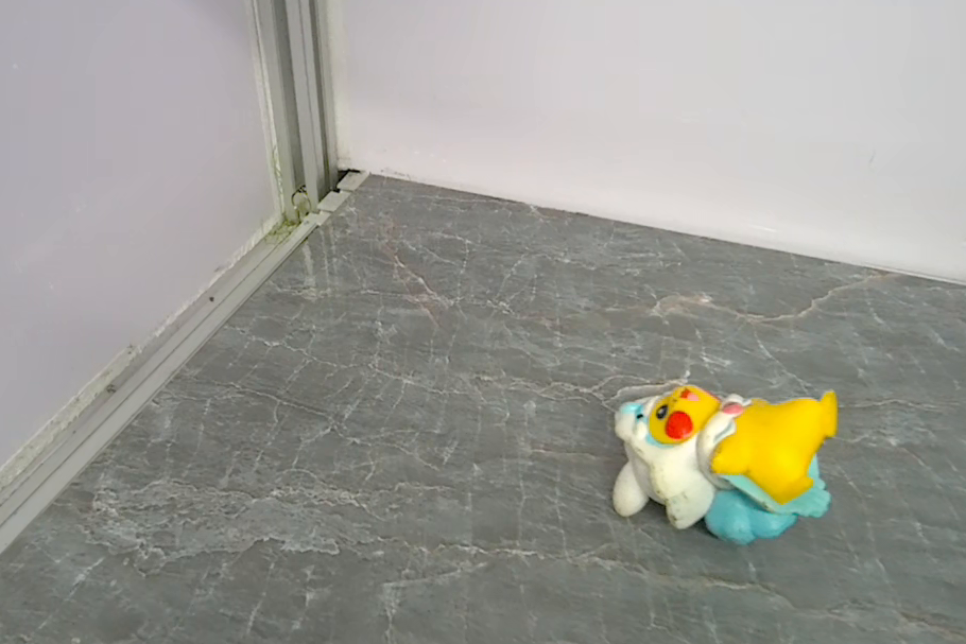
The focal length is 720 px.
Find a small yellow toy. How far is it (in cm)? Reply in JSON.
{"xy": [723, 455], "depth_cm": 22.2}
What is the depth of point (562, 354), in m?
0.328
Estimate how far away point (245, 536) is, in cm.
25.8
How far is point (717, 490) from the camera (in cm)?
23.5
